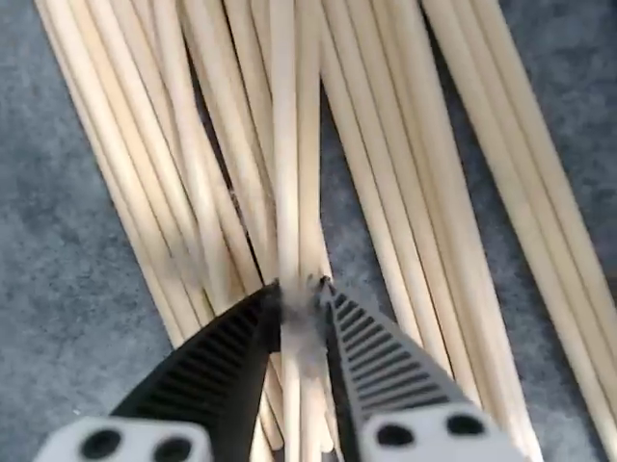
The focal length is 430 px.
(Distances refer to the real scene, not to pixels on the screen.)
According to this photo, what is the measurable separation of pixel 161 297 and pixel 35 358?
2.16 inches

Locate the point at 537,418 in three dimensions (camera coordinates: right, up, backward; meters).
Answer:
(0.073, -0.060, -0.140)

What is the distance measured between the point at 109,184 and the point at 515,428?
0.14 m

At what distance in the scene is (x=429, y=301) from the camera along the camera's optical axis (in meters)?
0.13

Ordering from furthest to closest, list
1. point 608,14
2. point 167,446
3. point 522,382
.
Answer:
point 522,382 > point 608,14 > point 167,446

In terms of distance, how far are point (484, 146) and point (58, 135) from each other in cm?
11.6

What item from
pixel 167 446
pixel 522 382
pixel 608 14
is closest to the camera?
pixel 167 446

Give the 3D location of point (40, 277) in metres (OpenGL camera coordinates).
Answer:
(-0.085, -0.015, -0.138)

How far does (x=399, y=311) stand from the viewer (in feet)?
0.42

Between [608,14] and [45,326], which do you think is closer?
[608,14]

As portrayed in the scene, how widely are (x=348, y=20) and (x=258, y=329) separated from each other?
0.08 meters

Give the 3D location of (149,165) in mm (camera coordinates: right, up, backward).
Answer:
(-44, 18, -119)

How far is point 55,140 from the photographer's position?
123mm

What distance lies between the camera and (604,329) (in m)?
0.12

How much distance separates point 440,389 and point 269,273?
0.186 feet

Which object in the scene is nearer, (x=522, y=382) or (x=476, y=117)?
(x=476, y=117)

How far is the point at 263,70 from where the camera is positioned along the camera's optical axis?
11.1 centimetres

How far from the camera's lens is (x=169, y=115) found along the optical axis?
11.7 centimetres

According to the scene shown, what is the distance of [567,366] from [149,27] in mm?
152

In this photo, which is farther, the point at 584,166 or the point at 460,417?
the point at 584,166

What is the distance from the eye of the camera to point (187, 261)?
0.13m

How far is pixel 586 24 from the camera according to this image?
10.2cm

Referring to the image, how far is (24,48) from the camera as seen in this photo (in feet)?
0.38
